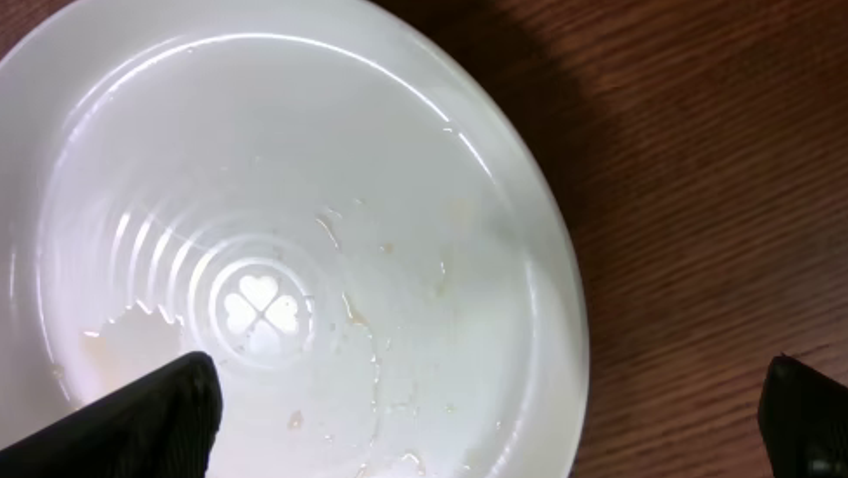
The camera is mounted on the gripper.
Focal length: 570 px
Does the ray from the fingers go within 3 cm of the whitish plate at pixel (242, 186)?
Answer:
No
How much more forward travel do the fingers need to be level with the whitish plate at pixel (242, 186)?
Answer:
6.6 cm
